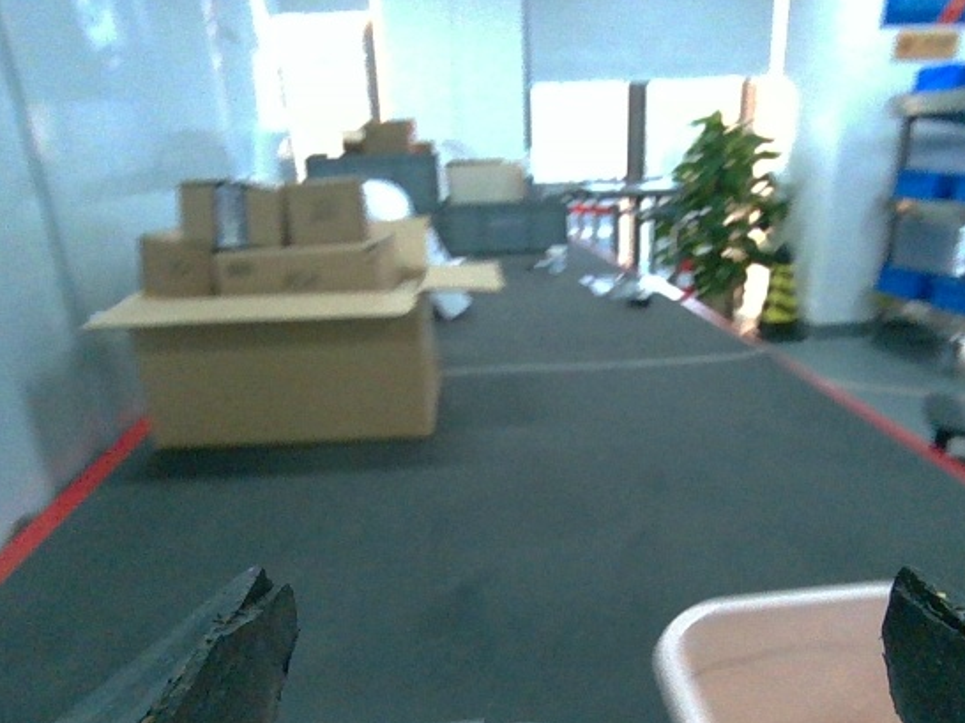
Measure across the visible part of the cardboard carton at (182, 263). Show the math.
True span ≈ 10.7 cm
Edge pixels: (140, 263), (211, 263)
Apparent span = 211 - 140 = 71 px
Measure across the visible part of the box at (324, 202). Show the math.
True span ≈ 9.1 cm
Edge pixels: (323, 180), (328, 242)
Apparent span = sqrt((328 - 323)^2 + (242 - 180)^2) = 62 px
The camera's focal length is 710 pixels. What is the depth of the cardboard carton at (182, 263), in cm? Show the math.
Depth = focal length * true span / apparent span = 710 * 10.7 / 71 = 107.0 cm
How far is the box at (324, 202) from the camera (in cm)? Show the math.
Depth = focal length * true span / apparent span = 710 * 9.1 / 62 = 104.2 cm
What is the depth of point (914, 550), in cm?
82.2
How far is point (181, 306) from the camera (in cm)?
104.8
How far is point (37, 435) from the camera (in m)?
1.04
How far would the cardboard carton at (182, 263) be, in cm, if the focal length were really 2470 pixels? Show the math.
Depth = focal length * true span / apparent span = 2470 * 10.7 / 71 = 372.2 cm
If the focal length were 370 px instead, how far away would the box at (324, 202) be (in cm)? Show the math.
Depth = focal length * true span / apparent span = 370 * 9.1 / 62 = 54.3 cm
